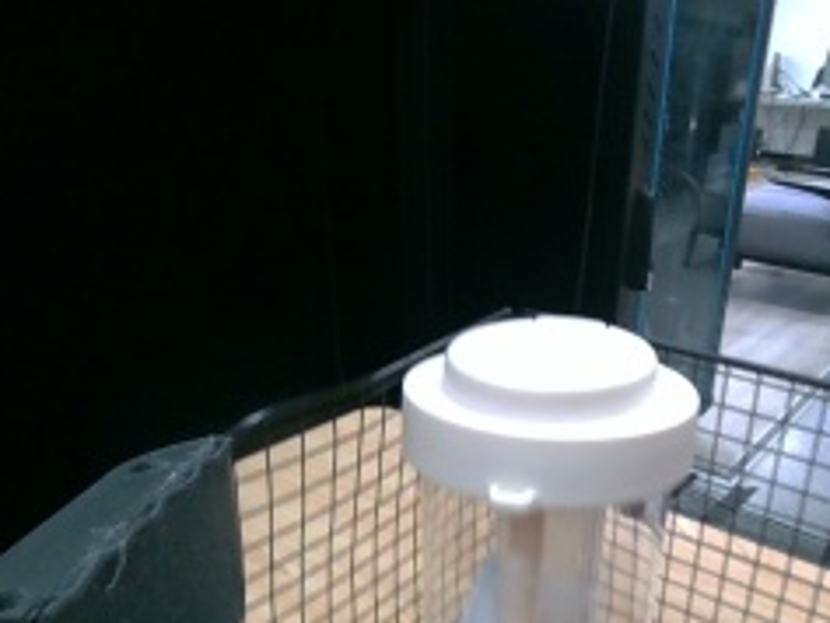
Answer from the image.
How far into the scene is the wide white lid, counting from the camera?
Roughly 187 mm.
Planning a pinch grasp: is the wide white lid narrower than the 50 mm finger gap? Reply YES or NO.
NO
